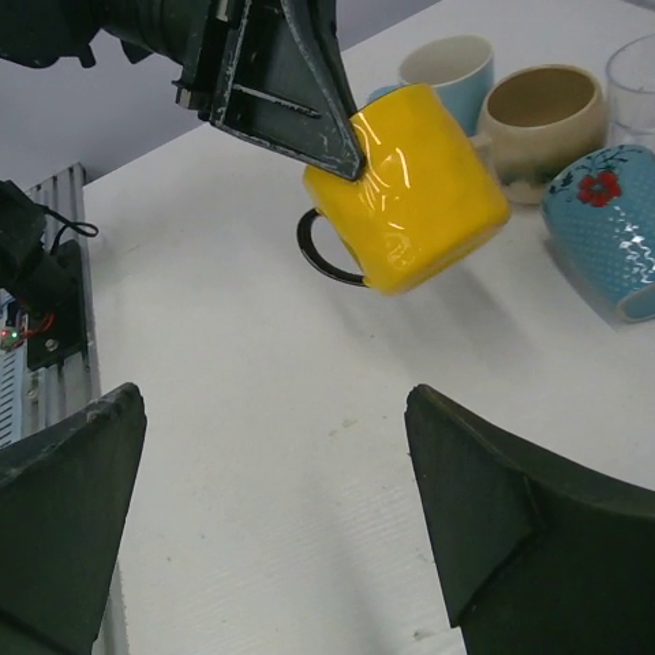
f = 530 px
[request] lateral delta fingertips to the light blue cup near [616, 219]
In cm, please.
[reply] Approximately 22.2 cm right.
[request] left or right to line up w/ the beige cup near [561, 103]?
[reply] Pretty sure it's right.
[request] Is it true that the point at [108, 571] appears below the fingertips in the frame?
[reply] Yes.
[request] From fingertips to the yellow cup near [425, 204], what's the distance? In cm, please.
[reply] Approximately 15.3 cm.
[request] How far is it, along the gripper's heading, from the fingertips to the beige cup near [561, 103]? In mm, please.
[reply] Roughly 351 mm ahead of the tips.
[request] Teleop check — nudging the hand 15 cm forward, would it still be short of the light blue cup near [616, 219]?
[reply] yes
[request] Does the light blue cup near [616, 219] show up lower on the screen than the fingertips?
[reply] No.
